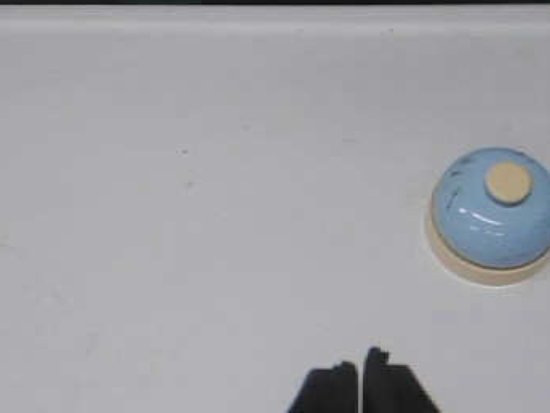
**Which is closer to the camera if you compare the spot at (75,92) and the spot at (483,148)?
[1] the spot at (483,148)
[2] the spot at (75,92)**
[1] the spot at (483,148)

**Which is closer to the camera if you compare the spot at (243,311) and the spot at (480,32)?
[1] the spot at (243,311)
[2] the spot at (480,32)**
[1] the spot at (243,311)

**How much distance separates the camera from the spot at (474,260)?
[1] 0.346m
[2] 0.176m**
[1] 0.346m

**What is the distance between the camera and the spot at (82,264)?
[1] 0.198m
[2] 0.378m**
[2] 0.378m

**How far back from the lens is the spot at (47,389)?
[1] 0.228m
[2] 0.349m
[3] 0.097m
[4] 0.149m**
[2] 0.349m

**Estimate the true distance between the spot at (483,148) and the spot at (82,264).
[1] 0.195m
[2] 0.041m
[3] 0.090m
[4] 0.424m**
[1] 0.195m

